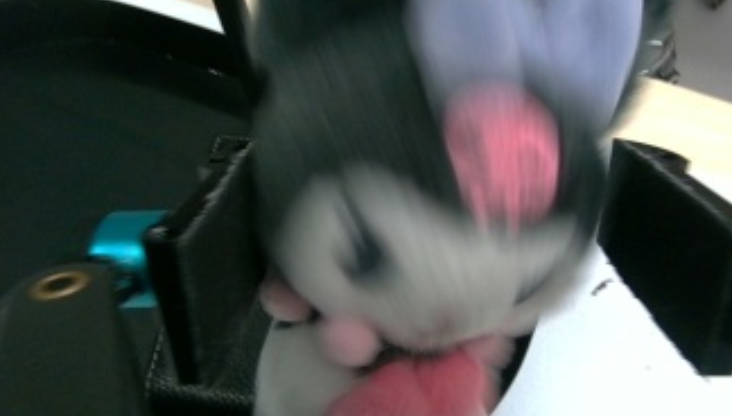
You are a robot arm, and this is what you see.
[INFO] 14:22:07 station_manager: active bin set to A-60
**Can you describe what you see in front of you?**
A blurry plush character with a black hood, a pale face and pink details fills the middle of the view, between two black gripper jaws. A dark, rounded surface is on the left, and a white surface and some light wood are on the right.

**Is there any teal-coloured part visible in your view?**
Yes, there is a shiny teal part on the left side.

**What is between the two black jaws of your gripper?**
A plush toy.

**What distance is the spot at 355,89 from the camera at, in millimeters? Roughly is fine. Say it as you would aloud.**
eighty-two millimetres

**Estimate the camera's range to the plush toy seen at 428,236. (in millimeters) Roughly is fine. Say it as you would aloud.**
eighty-five millimetres

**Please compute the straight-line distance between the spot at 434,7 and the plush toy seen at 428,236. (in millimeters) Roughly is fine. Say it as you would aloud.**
thirty-eight millimetres

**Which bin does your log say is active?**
A-60

